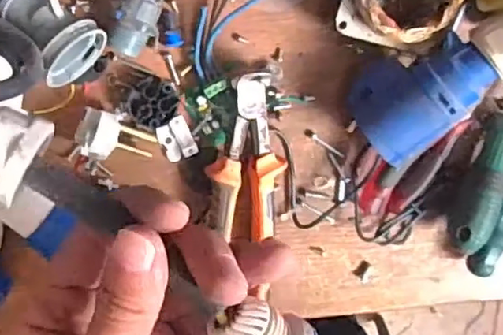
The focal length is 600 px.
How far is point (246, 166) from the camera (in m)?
0.44
